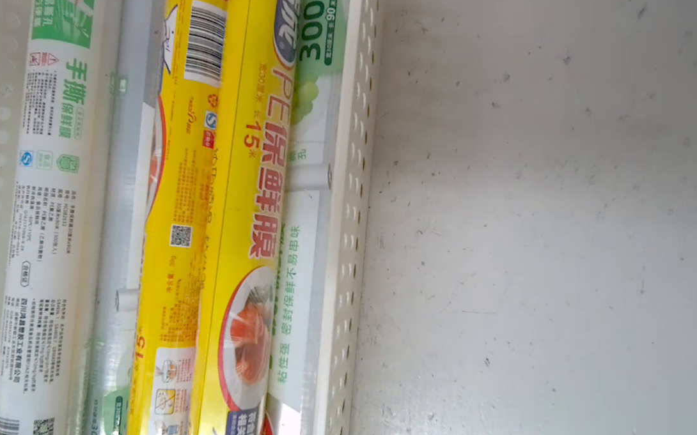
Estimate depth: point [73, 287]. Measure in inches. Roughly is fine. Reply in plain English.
The distance between the camera and point [73, 287] comes out to 10 in.
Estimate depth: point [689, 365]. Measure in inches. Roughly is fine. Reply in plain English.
The distance between the camera and point [689, 365] comes out to 9 in.
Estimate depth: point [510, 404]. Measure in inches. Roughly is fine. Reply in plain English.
The distance between the camera and point [510, 404] comes out to 10 in.
